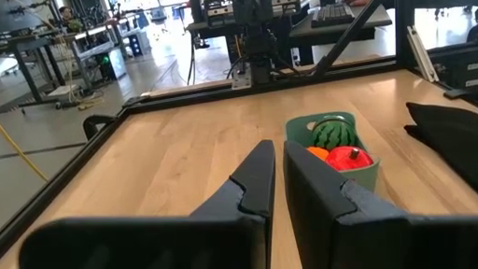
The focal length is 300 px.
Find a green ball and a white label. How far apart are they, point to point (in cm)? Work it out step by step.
Green ball: at (334, 132), depth: about 41.4 cm
White label: at (475, 82), depth: about 75.5 cm
Offset across the image: about 46.0 cm
Depth offset = 75.5 - 41.4 = 34.1 cm
Total distance = sqrt(offset across the image^2 + depth offset^2) = sqrt(46.0^2 + 34.1^2) = 57.3 cm
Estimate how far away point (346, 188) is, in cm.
7.0
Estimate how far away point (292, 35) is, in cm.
107.0
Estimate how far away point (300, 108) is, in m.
0.622
